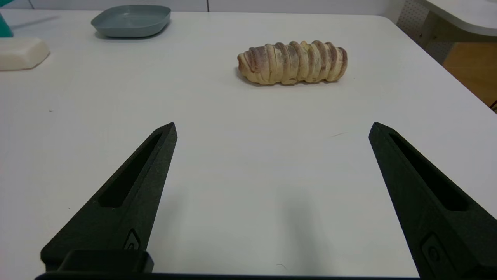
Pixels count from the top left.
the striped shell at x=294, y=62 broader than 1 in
Yes.
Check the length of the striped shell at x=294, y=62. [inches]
Approximately 6 in.
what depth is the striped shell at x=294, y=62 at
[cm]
The striped shell at x=294, y=62 sits about 33 cm away.
